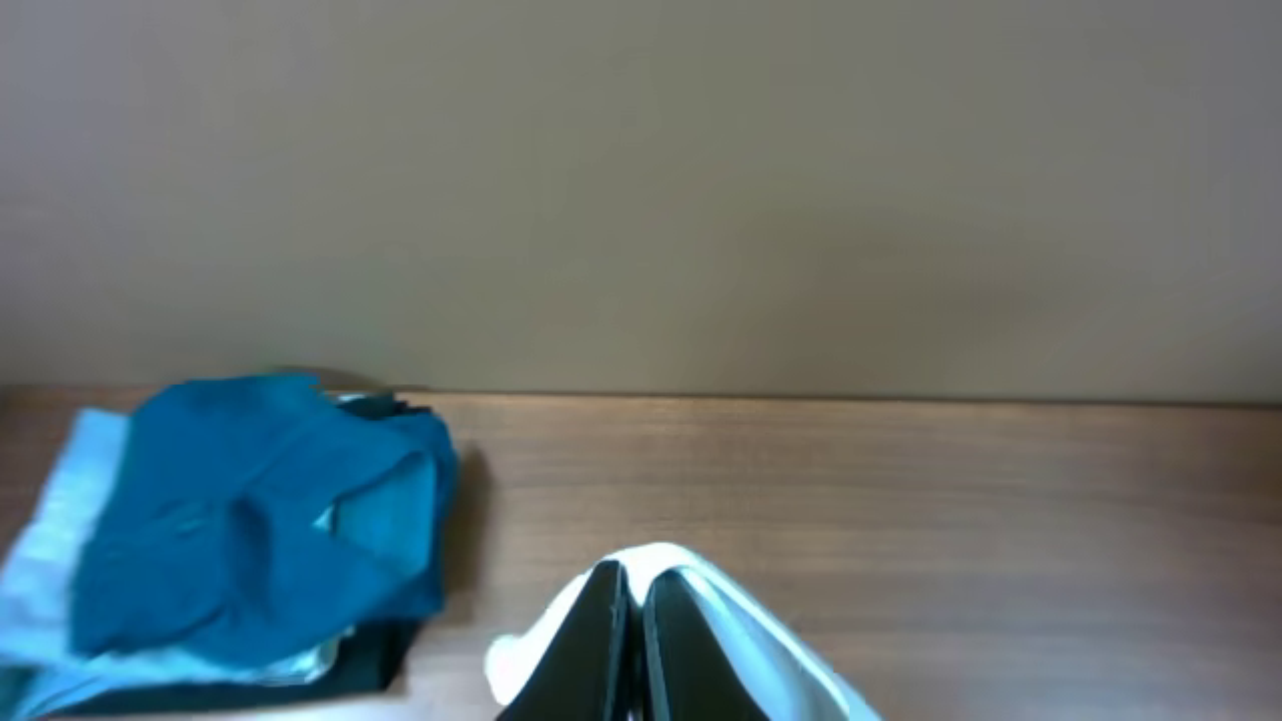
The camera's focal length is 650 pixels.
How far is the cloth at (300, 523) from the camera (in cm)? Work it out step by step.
Real span ~ 25.6 cm
Edge pixels: (106, 508), (437, 535)
Apparent span = sqrt((437 - 106)**2 + (535 - 508)**2) = 332 px
Depth = focal length * real span / apparent span = 650 * 25.6 / 332 = 50.1 cm
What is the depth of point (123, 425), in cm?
55.6
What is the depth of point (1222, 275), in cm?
51.2
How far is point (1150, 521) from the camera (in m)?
0.613
